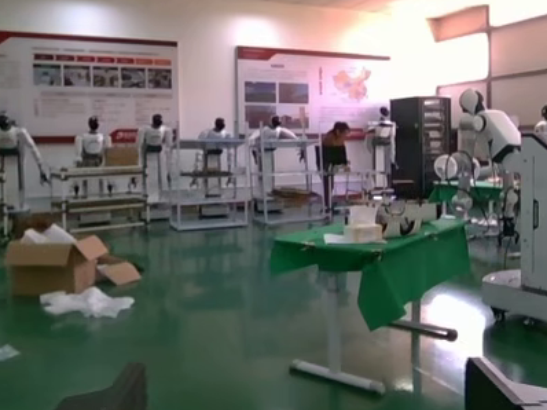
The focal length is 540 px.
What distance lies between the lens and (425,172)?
361.32 inches

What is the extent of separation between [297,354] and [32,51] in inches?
257.09

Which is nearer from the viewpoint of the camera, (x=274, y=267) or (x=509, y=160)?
(x=274, y=267)

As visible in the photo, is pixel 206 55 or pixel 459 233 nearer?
pixel 459 233

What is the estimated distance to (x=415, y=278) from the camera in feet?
8.735

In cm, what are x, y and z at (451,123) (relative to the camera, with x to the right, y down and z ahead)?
(318.3, -146.1, 945.4)

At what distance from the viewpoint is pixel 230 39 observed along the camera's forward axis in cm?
867.0

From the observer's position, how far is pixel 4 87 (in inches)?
295.80

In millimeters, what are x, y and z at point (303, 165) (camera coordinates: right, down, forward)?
(468, -621, 8432)

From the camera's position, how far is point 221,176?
24.542 ft

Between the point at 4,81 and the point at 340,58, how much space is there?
530.0cm

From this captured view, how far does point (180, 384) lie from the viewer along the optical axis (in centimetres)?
270.0

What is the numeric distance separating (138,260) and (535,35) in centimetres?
696.6

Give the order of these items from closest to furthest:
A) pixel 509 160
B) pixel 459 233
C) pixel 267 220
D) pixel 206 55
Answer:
pixel 459 233 < pixel 509 160 < pixel 267 220 < pixel 206 55

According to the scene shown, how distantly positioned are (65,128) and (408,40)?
614.8cm

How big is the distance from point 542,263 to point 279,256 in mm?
1720

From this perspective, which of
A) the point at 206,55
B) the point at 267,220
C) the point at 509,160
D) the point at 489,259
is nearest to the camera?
the point at 509,160

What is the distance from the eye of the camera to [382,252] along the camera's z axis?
2.376 m

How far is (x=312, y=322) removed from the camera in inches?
140.67

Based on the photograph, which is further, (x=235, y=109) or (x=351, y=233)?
(x=235, y=109)

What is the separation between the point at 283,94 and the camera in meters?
8.868

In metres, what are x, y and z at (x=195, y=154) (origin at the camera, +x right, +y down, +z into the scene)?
(-1.130, -0.743, 7.915)

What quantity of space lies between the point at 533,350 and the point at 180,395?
194.5 cm
